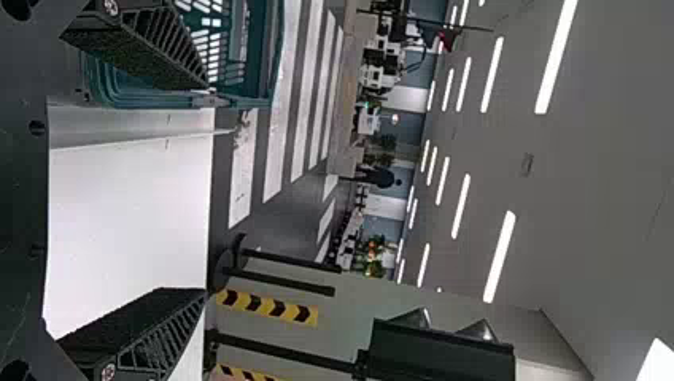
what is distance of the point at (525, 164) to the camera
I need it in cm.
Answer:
389.2 centimetres.
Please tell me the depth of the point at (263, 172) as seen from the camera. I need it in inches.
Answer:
124.7 inches.
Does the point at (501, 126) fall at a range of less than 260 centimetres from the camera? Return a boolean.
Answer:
False
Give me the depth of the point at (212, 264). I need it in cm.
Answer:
249.8 centimetres.
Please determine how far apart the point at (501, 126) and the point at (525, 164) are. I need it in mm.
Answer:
1345 millimetres.
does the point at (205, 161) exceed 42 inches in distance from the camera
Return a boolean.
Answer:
False
